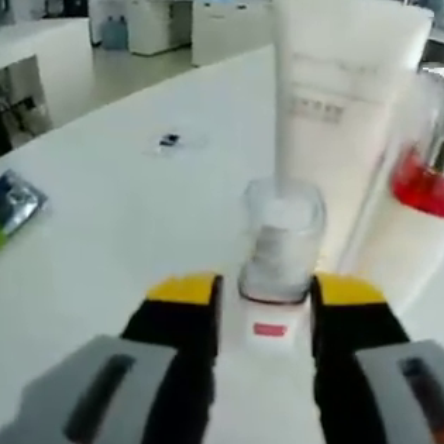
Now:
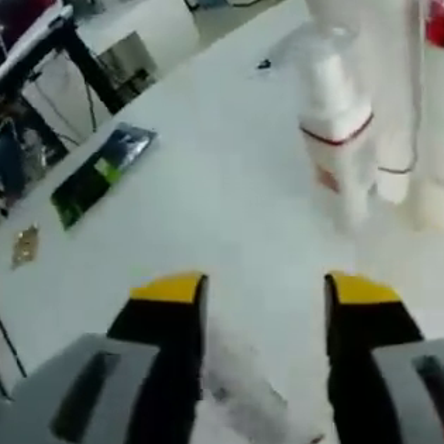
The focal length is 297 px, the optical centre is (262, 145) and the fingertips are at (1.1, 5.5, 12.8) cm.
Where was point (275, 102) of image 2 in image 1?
[179, 189]
